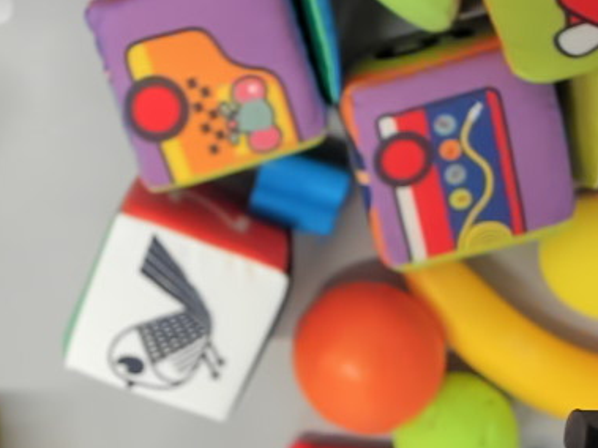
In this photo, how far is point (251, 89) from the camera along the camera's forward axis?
1.000 ft

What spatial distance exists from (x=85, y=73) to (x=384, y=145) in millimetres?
154

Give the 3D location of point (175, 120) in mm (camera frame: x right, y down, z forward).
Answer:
(-48, -40, 307)

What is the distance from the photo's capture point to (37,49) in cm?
37.4

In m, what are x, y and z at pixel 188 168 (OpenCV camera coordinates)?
(-0.044, -0.022, 0.314)

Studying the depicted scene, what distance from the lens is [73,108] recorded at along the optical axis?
383 mm

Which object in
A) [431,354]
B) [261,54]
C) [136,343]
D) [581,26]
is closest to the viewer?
[581,26]

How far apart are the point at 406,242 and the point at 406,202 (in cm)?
1.7

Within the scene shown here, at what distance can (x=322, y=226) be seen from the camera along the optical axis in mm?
373

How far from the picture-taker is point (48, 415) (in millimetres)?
435

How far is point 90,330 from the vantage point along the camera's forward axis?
0.34 metres

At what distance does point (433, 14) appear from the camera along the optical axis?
299 millimetres

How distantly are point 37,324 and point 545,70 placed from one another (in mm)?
282

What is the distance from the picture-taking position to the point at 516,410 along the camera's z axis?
1.442ft

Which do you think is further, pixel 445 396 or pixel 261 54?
pixel 445 396

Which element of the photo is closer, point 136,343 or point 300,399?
point 136,343

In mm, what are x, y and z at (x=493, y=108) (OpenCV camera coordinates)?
(74, -45, 311)

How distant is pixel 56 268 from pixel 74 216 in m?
0.03

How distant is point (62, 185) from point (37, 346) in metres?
0.09

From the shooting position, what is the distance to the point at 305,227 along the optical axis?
0.37 m

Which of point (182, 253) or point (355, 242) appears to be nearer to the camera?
point (182, 253)

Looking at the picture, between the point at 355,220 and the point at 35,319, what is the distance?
17.6cm

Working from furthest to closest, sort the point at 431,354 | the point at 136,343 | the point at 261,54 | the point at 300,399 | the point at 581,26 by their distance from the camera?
the point at 300,399, the point at 431,354, the point at 136,343, the point at 261,54, the point at 581,26
